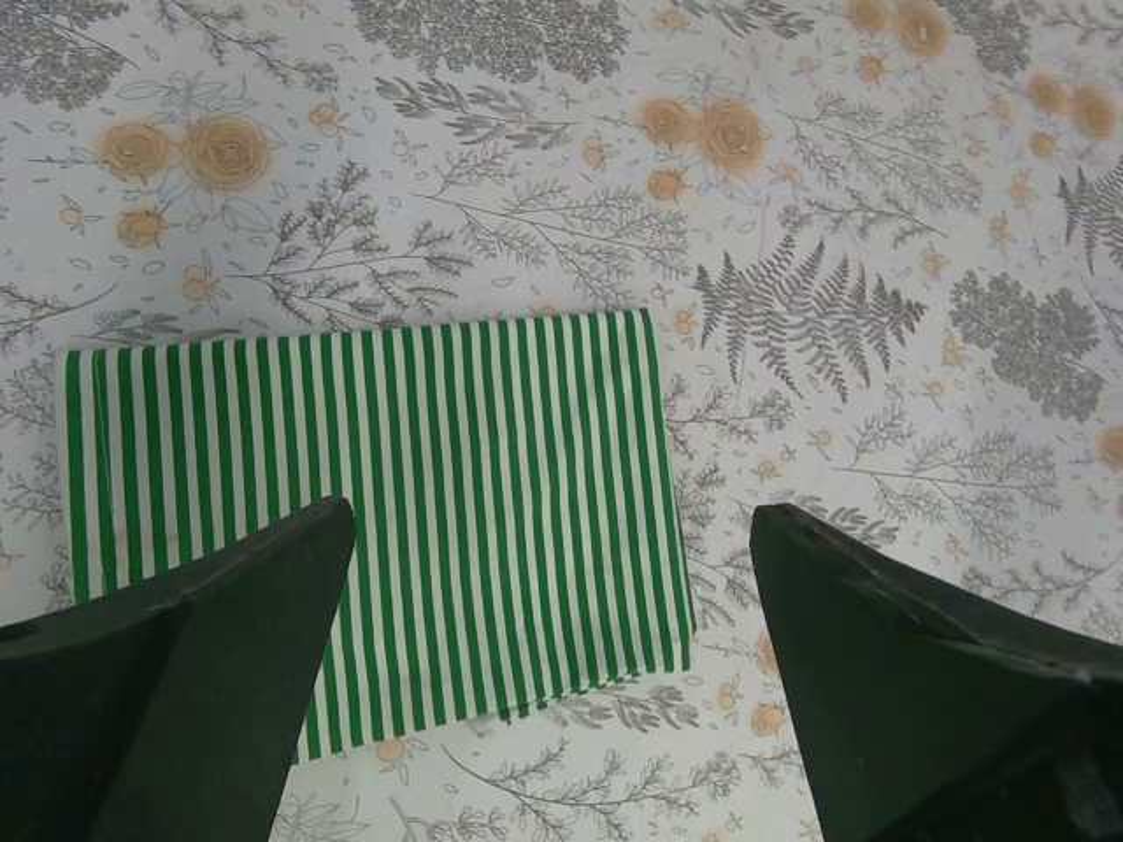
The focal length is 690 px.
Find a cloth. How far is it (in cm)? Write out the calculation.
Pixel: (493, 451)
Endpoints: (363, 334), (392, 736)
Apparent size = sqrt((392 - 363)**2 + (736 - 334)**2) = 403 px
True size ~ 18.9 cm
Distance = focal length * true size / apparent size = 690 * 18.9 / 403 = 32.4 cm
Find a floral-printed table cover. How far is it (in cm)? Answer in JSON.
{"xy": [855, 200], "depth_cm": 42.3}
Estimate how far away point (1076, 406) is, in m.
0.446
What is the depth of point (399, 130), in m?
0.358
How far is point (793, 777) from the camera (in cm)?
37.2
